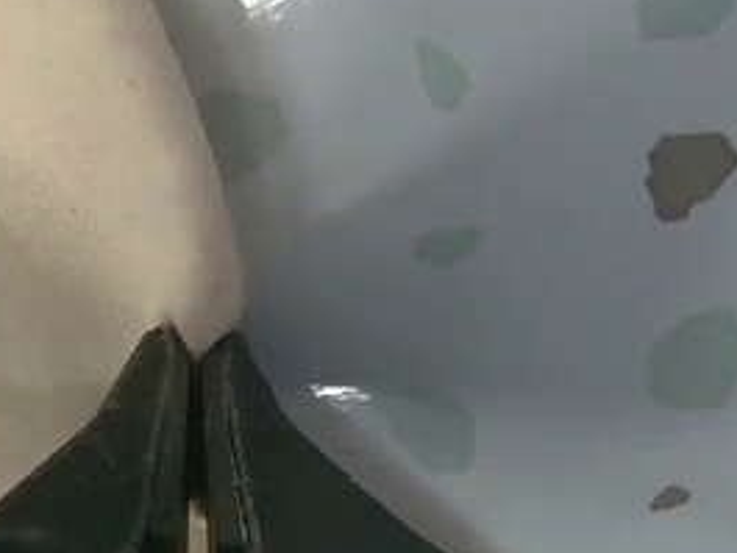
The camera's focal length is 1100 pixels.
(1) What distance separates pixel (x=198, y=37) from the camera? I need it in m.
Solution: 0.131 meters
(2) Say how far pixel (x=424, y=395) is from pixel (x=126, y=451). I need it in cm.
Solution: 5.6 centimeters
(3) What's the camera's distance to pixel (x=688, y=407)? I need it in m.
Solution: 0.136 meters
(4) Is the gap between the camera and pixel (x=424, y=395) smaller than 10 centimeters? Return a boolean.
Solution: false
